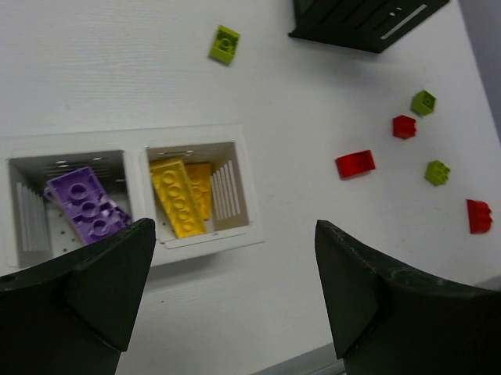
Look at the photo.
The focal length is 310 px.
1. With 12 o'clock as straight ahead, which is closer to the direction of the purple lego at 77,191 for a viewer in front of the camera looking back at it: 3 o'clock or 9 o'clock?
3 o'clock
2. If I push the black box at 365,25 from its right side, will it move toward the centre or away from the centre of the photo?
toward the centre
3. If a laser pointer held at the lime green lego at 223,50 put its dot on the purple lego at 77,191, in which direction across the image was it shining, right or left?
left
